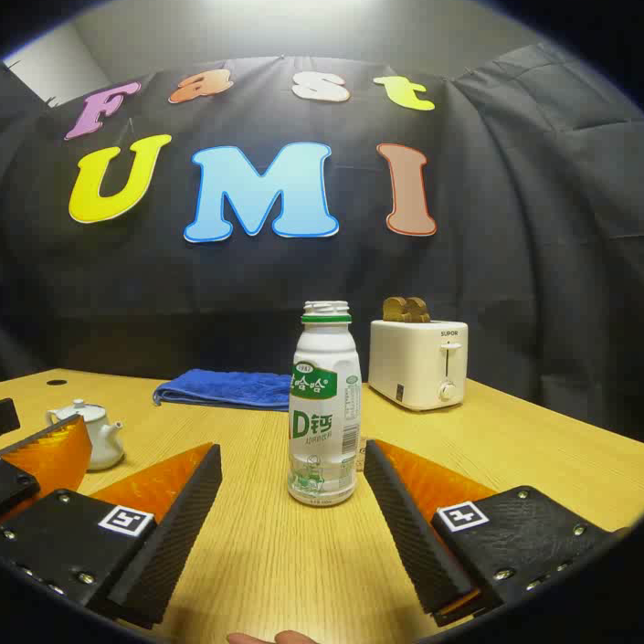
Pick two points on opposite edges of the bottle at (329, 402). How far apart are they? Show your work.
Actual size ≈ 5.4 cm
Edges: (290, 401), (360, 404)
Size in the image = √((360 - 290)² + (404 - 401)²) = 70 px
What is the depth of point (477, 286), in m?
0.63
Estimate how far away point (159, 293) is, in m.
0.63
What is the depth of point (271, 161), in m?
0.61
